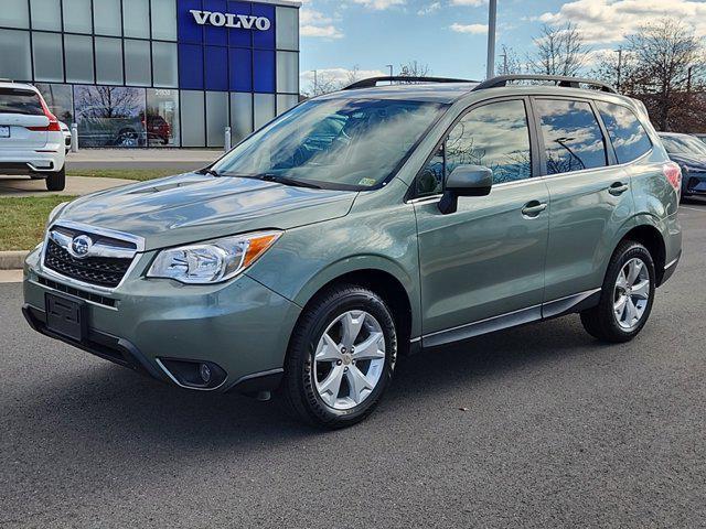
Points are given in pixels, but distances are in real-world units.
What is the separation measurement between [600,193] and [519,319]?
3.69 feet

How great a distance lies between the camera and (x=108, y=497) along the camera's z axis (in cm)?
328

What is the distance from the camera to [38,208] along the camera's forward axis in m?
11.0

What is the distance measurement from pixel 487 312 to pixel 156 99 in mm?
33402

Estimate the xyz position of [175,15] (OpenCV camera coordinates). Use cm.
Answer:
(-804, -1130, 3497)

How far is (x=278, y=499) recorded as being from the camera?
130 inches

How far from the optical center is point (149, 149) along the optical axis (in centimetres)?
3556

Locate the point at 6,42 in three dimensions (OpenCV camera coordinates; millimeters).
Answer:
(-14478, -9276, 32125)

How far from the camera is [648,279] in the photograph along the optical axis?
5.86 meters

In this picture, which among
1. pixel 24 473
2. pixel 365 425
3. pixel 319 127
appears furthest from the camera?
pixel 319 127

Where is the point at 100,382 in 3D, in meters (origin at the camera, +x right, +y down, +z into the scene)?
(-1.54, 0.73, 4.71)

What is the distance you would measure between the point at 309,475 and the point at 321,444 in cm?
35

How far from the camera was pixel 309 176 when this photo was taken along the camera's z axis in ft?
14.7

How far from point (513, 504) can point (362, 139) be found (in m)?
2.32

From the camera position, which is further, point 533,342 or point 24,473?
point 533,342

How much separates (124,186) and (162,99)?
3257cm

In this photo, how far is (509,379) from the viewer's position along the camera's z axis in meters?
4.97

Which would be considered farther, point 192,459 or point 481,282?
point 481,282

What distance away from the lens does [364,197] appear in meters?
4.06

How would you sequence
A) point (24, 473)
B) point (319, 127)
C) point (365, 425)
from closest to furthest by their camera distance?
1. point (24, 473)
2. point (365, 425)
3. point (319, 127)

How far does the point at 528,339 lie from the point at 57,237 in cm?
354

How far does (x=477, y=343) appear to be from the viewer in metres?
5.80

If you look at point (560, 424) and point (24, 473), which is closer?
point (24, 473)
